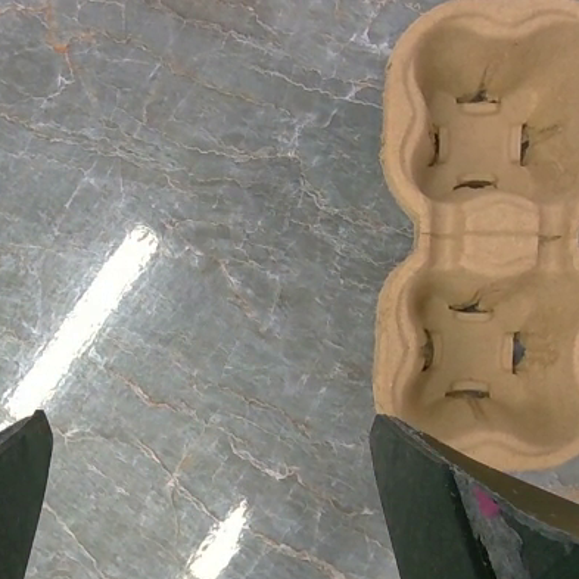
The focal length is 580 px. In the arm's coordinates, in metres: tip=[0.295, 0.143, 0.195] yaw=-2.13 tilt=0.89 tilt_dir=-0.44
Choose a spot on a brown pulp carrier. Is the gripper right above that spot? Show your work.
Brown pulp carrier: at (500, 234)
Going straight down, the gripper lands at: (256, 392)
Error right in the image: about 0.115 m
Error up in the image: about 0.074 m
Image right, in the arm's axes = (cos(yaw), sin(yaw)) = (cos(-2.13), sin(-2.13)) = (-0.531, -0.848)
Image up, in the arm's axes = (-sin(yaw), cos(yaw)) = (0.848, -0.531)
Move = error right * image right + error up * image up = 0.115 * (-0.531, -0.848) + 0.074 * (0.848, -0.531) = (0.002, -0.137) m
New position = tip + move = (0.295, 0.143) + (0.002, -0.137) = (0.297, 0.006) m
Distance to move = sqrt(0.002^2 + (-0.137)^2) = 0.137 m
Lined up (within 0.02 m)? 0.137 >= 0.02, so no
